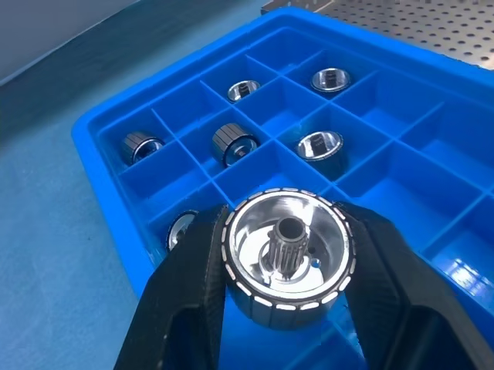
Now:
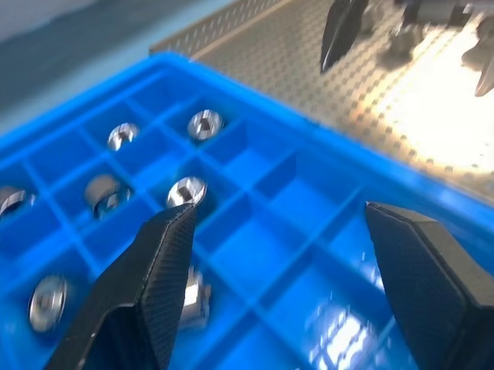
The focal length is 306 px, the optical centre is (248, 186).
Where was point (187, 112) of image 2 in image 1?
[309, 69]
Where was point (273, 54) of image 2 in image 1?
[394, 12]
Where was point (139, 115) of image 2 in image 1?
[259, 70]
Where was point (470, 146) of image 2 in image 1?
out of view
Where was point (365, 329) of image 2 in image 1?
out of view
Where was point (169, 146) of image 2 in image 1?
[291, 100]
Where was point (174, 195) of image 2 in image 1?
[306, 145]
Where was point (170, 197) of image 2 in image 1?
[302, 147]
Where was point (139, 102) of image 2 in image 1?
[258, 57]
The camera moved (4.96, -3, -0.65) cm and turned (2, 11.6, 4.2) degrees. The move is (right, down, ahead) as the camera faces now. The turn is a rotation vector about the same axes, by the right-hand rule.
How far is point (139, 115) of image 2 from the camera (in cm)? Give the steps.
In image 1: (259, 70)
Lens distortion: small
With the camera's turn undone = (259, 70) rotated by (-2, -11.6, -4.2) degrees = (189, 82)
Parallax in x = 189 - 139 = 50 px
Pixels from centre = 189 - 248 = -59 px
Depth = (focal length * move right - pixels from centre * move ahead) / parallax = (306 * 4.96 - (-59) * (-0.65)) / 50 = (1517.76 - 38.35) / 50 = 1479.41 / 50 = 29.6 cm
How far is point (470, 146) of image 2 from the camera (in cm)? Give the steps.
In image 1: out of view, so can't triangulate
Estimated depth: about 26.4 cm
